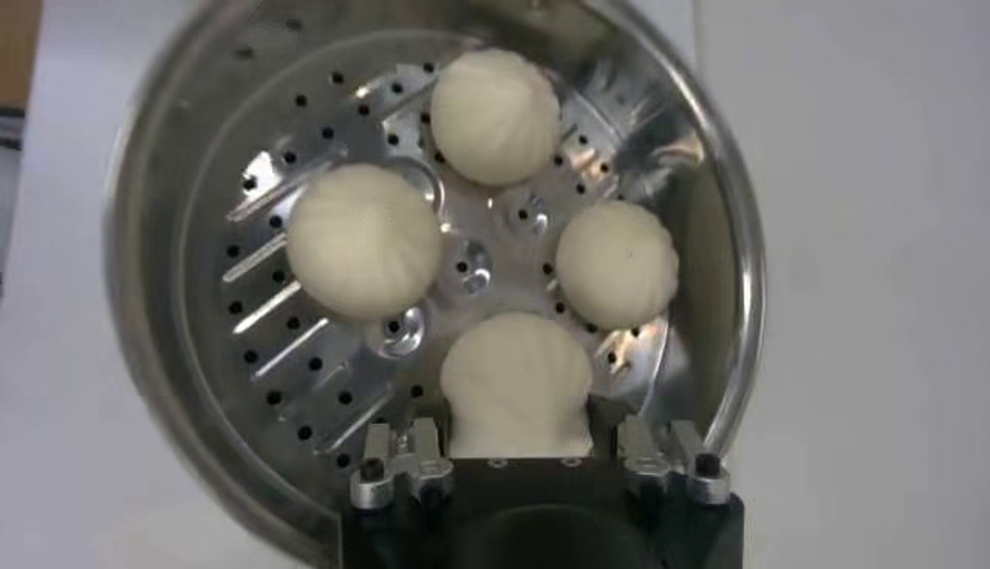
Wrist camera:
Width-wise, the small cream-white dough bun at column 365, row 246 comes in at 0.069 meters.
